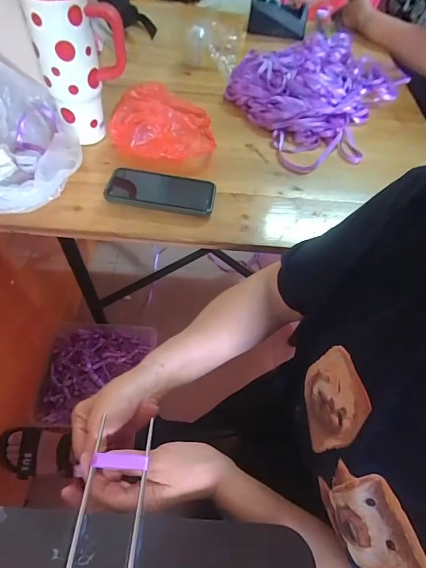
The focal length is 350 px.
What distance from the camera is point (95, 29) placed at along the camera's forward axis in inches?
23.37

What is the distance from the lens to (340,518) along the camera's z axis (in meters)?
0.299

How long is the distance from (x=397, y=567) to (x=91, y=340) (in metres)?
0.951

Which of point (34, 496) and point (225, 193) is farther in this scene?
point (34, 496)

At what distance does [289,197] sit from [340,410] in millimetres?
361

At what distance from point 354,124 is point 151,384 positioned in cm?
65.2

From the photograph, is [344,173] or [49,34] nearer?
[49,34]

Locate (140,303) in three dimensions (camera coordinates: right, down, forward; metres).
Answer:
(-0.276, 0.075, 1.310)

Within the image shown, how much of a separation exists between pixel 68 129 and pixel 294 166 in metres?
0.386

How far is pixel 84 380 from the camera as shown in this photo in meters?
0.955

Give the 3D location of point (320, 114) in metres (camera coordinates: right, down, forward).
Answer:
(0.206, -0.325, 0.664)

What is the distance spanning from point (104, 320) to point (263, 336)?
756 mm

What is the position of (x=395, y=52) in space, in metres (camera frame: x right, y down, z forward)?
(0.452, -0.574, 0.855)

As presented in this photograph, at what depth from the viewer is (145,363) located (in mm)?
391

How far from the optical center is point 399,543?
0.250 meters

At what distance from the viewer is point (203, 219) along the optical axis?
525 mm

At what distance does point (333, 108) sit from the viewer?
0.675 metres

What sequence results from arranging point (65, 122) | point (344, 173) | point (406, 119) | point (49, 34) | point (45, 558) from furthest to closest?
point (406, 119) > point (344, 173) > point (65, 122) > point (49, 34) > point (45, 558)

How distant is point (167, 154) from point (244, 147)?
149mm

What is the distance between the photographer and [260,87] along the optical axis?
67.3cm

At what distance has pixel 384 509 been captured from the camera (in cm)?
26.2

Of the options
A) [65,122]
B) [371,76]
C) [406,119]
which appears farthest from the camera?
[371,76]

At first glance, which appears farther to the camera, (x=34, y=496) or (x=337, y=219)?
(x=34, y=496)
